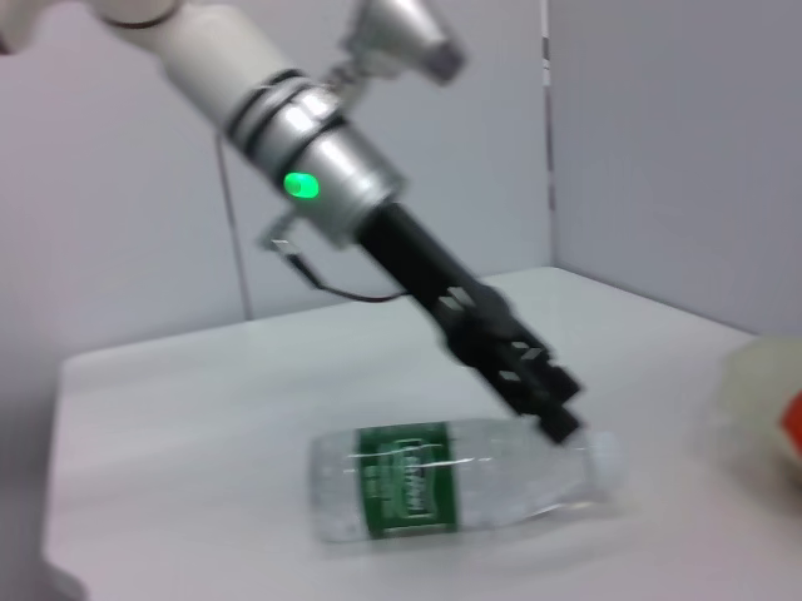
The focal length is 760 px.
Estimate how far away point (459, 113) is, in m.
0.90
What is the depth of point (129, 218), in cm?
79.8
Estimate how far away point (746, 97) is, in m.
0.65
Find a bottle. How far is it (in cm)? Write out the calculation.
Location: (471, 475)
Edge pixels: (310, 489), (619, 460)
Apparent size = √((619 - 310)² + (489 - 460)²) = 310 px
Physical size ≈ 17.5 cm
Depth = focal length × physical size / apparent size = 760 × 17.5 / 310 = 42.9 cm
